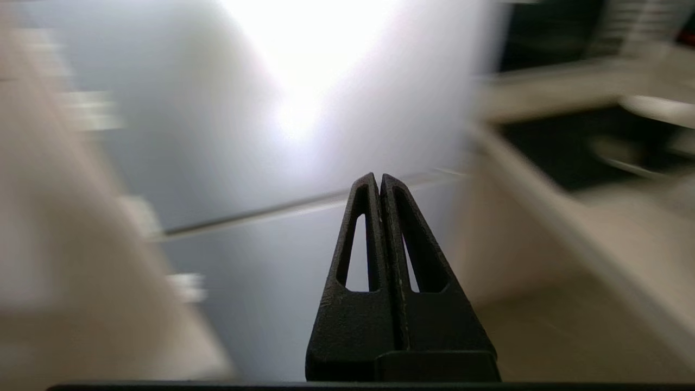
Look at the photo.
- more remote of the spot at pixel (284, 331) and the spot at pixel (74, 81): the spot at pixel (284, 331)
- more remote of the spot at pixel (179, 43) and the spot at pixel (24, 328): the spot at pixel (24, 328)
- more remote of the spot at pixel (71, 61) and the spot at pixel (403, 90): the spot at pixel (403, 90)
- range to the spot at pixel (143, 44): 489mm
- distance between the spot at pixel (24, 328) and the spot at pixel (179, 43): 804mm
